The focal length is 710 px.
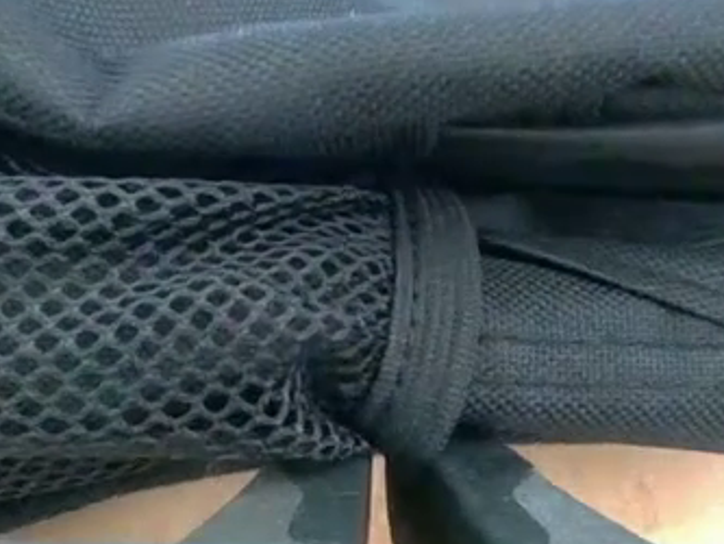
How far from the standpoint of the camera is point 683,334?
0.092m

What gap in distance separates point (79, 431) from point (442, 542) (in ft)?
0.130

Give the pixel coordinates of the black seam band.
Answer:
(416, 405)

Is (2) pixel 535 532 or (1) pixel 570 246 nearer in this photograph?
(2) pixel 535 532

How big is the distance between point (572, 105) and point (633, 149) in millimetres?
11

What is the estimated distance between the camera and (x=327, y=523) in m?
0.061

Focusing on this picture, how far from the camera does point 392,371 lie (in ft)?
0.254

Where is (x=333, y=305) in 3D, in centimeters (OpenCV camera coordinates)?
(-0.3, 0.4, 7.8)

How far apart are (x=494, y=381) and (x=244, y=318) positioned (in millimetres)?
31

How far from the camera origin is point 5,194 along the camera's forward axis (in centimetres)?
7.3

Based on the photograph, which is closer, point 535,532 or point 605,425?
point 535,532

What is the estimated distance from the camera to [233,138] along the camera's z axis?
0.264 feet

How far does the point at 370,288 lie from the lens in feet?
0.263

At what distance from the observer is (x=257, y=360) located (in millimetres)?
75

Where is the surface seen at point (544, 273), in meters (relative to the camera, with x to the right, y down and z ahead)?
(0.023, 0.000, 0.093)

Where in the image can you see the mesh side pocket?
(7, 307)

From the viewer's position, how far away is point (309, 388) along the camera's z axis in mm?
80

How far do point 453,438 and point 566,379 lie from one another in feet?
0.053
